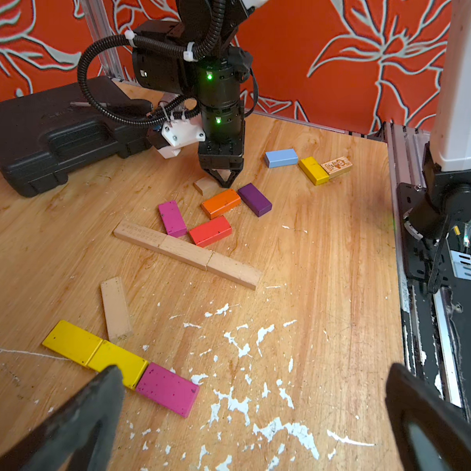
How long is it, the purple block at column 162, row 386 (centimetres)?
That's around 6.3 centimetres.
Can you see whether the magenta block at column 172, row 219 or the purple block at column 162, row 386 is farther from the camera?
The magenta block.
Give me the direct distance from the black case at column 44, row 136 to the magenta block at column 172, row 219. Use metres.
Close to 0.244 metres.
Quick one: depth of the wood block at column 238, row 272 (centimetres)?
Maybe 37.1 centimetres.
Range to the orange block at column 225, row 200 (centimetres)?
Depth: 44.9 centimetres.
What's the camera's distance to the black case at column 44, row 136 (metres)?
Somewhere near 0.422 metres.
